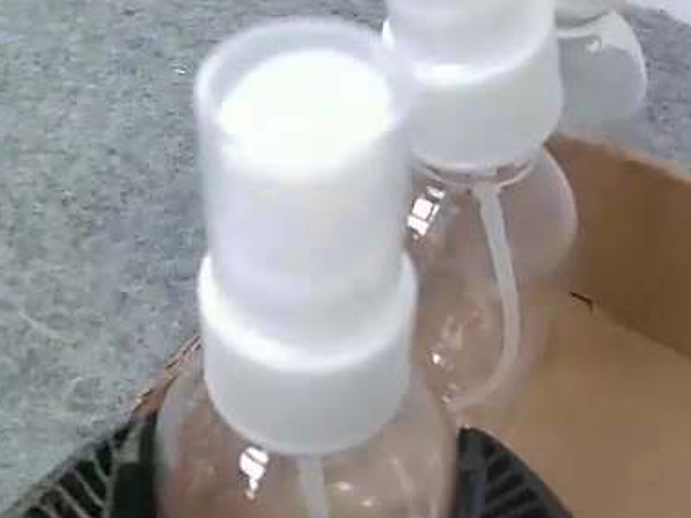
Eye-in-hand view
distance the spot at pixel <453, 227> and the spot at pixel <664, 507>
(in cm) A rough figure will do. 10 cm
Camera distance of the spot at pixel <657, 269>? (in cm) A rough figure will do. 22 cm
please estimate depth for the spot at pixel <31, 207>
(in cm) A rough figure will do. 26 cm
Estimate the camera's range to the spot at pixel <664, 507>. (in cm) A rough figure will do. 20 cm
